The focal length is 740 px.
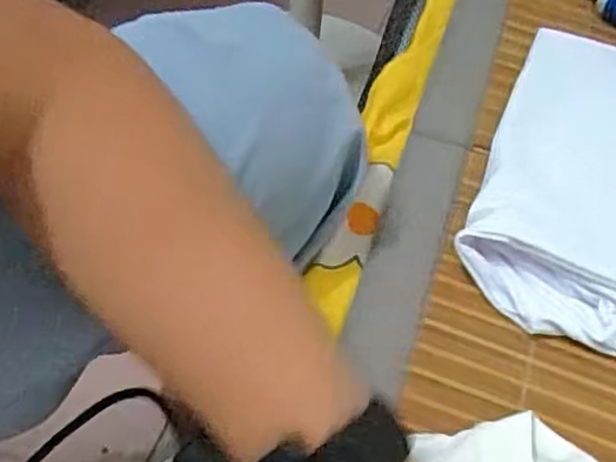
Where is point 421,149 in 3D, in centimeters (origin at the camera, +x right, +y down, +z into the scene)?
(6.6, -4.7, 43.5)

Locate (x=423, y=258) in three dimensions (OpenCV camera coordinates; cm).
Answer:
(6.1, 1.5, 39.0)

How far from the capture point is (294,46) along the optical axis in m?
0.326

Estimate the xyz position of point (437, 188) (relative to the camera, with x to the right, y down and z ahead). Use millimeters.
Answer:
(73, -23, 418)

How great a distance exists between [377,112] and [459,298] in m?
0.130

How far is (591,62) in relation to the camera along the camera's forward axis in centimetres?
47.3

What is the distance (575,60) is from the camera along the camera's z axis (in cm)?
47.5

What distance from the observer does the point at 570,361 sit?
1.178 feet

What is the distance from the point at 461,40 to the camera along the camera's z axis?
48.8 cm

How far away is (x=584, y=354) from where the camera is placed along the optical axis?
14.17 inches

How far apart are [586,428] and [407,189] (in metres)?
0.156

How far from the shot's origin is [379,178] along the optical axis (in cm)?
42.1

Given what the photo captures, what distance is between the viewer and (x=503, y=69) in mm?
476

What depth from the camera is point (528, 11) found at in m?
0.518
